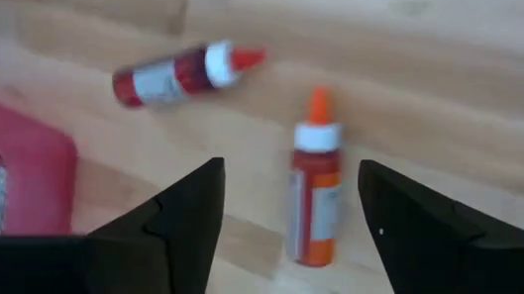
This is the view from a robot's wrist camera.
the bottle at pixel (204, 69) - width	3.1 cm
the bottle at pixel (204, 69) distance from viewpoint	21.7 cm
